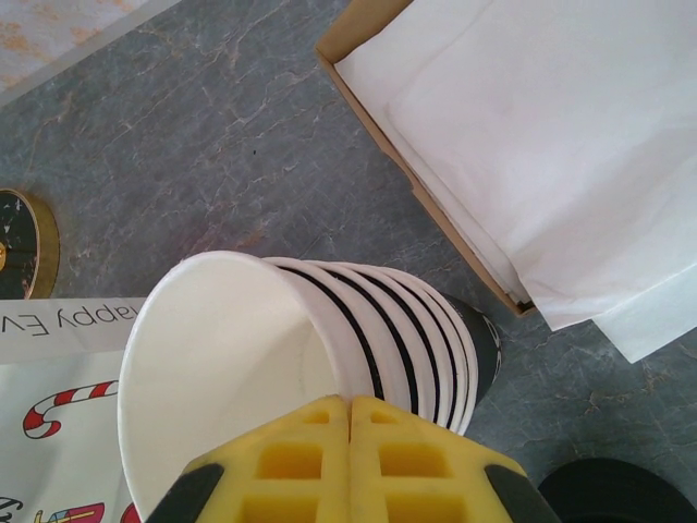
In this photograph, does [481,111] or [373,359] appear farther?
[481,111]

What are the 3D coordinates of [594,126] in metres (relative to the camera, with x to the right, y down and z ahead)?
(0.131, -0.071, 0.229)

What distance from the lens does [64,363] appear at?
0.204 metres

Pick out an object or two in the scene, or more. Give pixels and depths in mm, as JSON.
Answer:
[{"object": "top cup", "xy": [218, 371], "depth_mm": 156}]

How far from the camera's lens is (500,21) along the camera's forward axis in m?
0.257

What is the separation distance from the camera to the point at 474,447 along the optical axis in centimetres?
6.9

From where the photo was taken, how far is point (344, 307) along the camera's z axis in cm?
11.4

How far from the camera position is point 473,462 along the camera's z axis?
64 mm

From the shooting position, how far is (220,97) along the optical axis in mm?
379

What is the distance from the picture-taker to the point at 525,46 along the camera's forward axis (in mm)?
249

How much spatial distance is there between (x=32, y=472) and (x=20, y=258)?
0.344 meters

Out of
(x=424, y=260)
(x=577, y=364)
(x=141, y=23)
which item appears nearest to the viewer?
(x=577, y=364)

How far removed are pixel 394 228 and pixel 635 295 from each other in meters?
0.156

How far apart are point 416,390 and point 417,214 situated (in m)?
0.189

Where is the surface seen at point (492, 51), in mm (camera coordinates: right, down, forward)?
(85, -126, 258)

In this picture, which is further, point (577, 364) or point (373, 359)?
point (577, 364)

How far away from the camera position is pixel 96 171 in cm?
44.2
